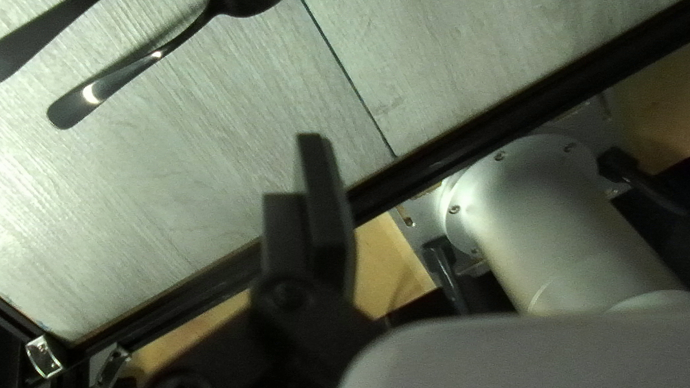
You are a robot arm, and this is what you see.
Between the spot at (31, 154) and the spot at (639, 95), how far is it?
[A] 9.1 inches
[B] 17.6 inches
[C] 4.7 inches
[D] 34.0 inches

[B] 17.6 inches

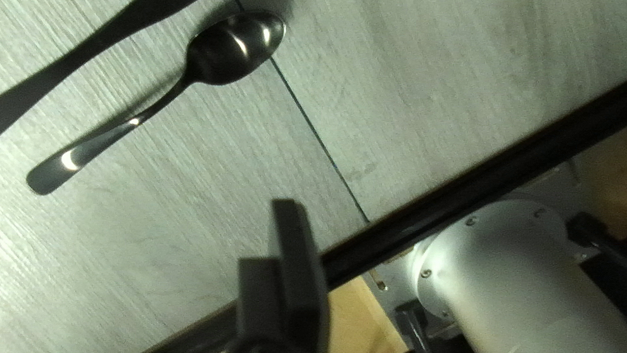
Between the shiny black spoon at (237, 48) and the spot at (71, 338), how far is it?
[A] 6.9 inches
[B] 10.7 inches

[B] 10.7 inches

